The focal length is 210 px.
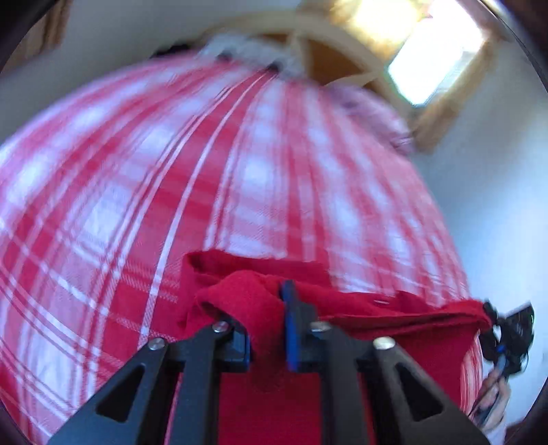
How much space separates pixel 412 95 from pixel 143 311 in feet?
5.792

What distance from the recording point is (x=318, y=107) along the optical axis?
0.573 m

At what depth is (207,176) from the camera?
8.20 inches

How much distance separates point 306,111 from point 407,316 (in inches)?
20.86

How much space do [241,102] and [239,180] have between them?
9.62 inches

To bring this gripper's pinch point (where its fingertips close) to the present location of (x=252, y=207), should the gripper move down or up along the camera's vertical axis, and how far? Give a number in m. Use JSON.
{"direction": "up", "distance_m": 0.060}

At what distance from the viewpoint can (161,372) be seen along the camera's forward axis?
51 mm

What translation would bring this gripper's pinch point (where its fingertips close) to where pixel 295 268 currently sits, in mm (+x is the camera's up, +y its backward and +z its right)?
(2, -58, 25)

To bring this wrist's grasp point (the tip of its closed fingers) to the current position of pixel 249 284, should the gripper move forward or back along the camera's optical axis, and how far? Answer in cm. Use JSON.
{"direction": "back", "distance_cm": 2.4}

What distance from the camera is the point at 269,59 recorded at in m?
0.703

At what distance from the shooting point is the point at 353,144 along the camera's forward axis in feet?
1.631

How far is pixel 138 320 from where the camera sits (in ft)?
0.366

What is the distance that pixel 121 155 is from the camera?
6.93 inches

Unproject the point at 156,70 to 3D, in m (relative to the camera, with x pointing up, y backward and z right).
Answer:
(0.401, -0.341, -0.277)

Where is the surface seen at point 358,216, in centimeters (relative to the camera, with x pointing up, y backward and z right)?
(2.4, -29.5, 13.4)

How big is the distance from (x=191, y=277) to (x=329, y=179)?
0.261 m

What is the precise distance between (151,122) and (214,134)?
0.094 meters

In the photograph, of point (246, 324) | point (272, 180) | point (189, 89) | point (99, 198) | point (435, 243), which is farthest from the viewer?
point (435, 243)

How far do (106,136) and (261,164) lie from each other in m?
0.209

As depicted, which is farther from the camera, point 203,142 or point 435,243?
point 435,243

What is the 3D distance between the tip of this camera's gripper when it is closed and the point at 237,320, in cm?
4.8

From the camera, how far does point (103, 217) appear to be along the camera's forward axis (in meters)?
0.135

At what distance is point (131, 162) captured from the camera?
0.177 meters

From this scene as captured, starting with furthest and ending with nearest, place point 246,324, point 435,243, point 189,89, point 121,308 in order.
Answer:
1. point 435,243
2. point 189,89
3. point 121,308
4. point 246,324

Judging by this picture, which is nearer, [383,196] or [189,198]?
[189,198]

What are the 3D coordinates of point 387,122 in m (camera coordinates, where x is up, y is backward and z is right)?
(0.551, -0.812, 0.591)

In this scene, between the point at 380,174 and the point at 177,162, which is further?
the point at 380,174
